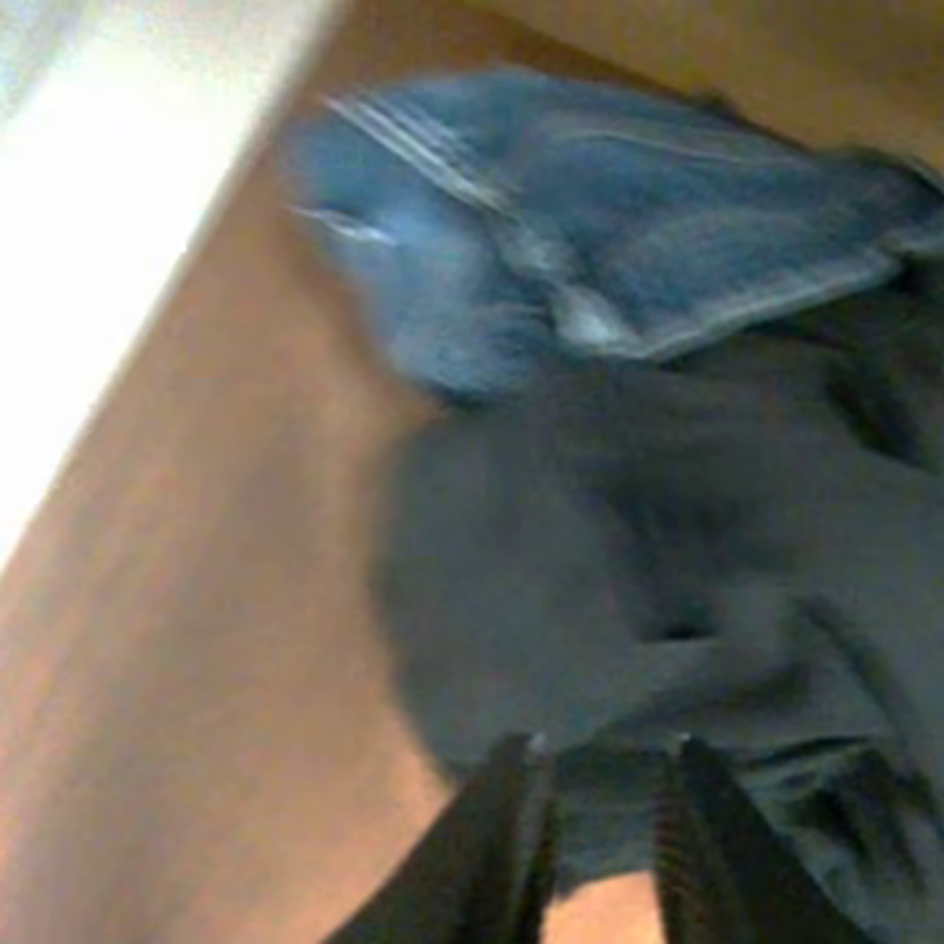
With 5 in more along my pointing direction, would I still be short of the cloth at (x=562, y=218)?
Yes.

What planar nudge makes the fingers point straight at the cloth at (x=562, y=218) in inches? A rough figure will do.
1 in to the left, 1 in up.

